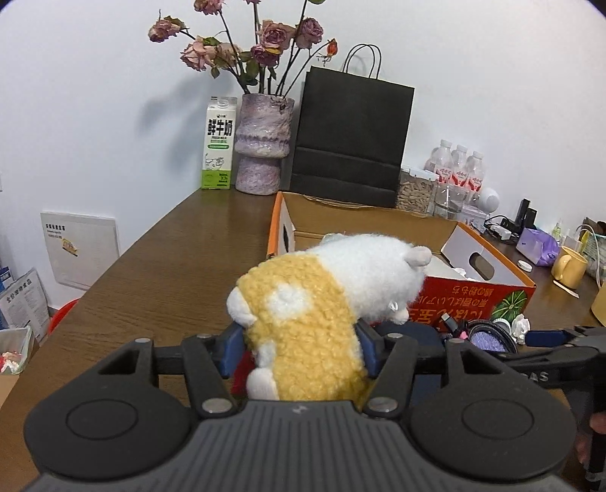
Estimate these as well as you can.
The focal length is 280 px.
(1) Need depth of the surface at (518, 114) from the camera. (Unit: centimeters)
Solution: 64.6 cm
(2) Need depth of the surface at (210, 264) from the camera. (Unit: centimeters)
Solution: 35.4 cm
(3) Need depth of the surface at (189, 209) from the camera. (Unit: centimeters)
Solution: 53.0 cm
(4) Need depth of the surface at (340, 156) from the camera. (Unit: centimeters)
Solution: 63.3 cm
(5) Need depth of the surface at (478, 209) from the camera. (Unit: centimeters)
Solution: 69.8 cm
(6) Need depth of the surface at (380, 203) from the camera. (Unit: centimeters)
Solution: 67.4 cm
